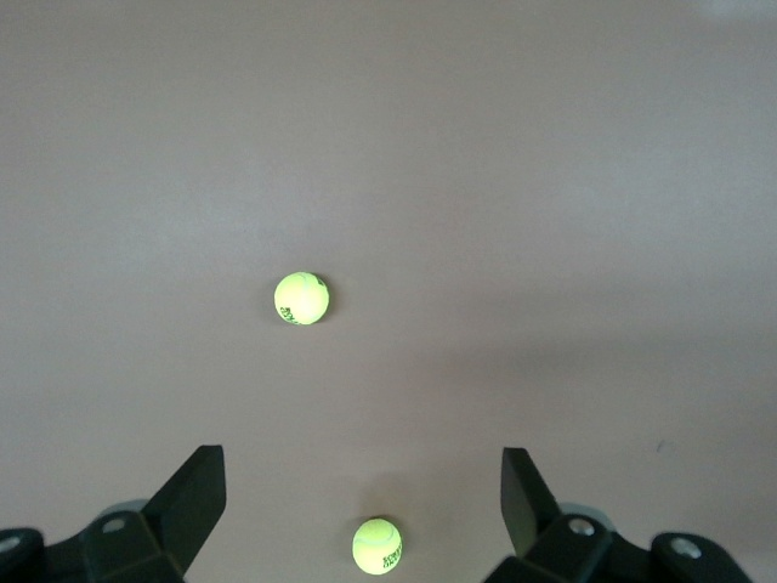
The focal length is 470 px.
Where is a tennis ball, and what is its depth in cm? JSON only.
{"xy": [376, 539], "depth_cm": 62.7}
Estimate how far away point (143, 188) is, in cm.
62.4
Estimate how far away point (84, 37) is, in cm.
60.4
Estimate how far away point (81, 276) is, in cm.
63.5
